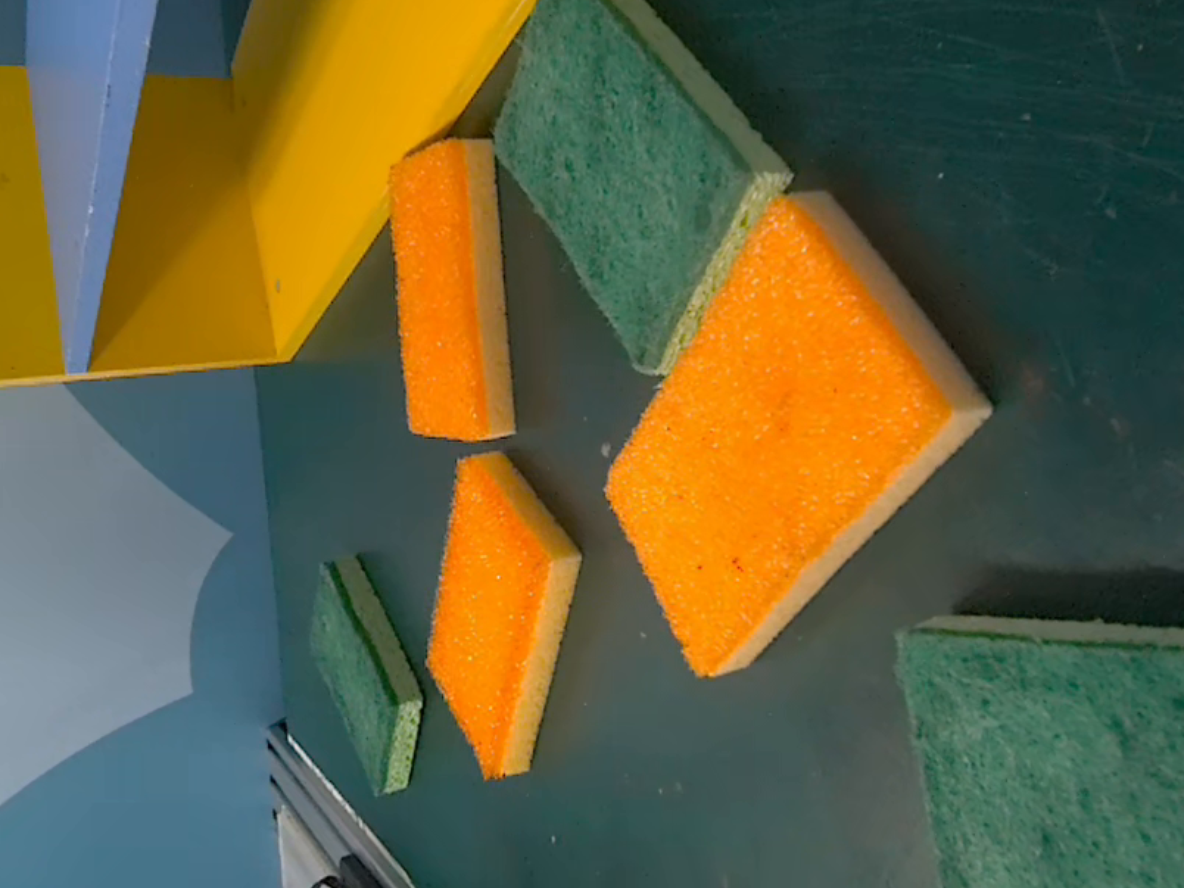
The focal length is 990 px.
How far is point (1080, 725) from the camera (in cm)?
19.1
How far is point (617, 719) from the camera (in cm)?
37.0
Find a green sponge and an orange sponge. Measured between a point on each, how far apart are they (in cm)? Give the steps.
Green sponge: at (631, 152), depth ≈ 29.4 cm
Orange sponge: at (818, 404), depth ≈ 24.0 cm
Offset in the image plane ≈ 8.1 cm
Depth offset = 29.4 − 24.0 = 5.4 cm
Straight-line distance = √(offset in the image plane² + depth offset²) = √(8.1² + 5.4²) = 9.7 cm
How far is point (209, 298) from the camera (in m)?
0.664
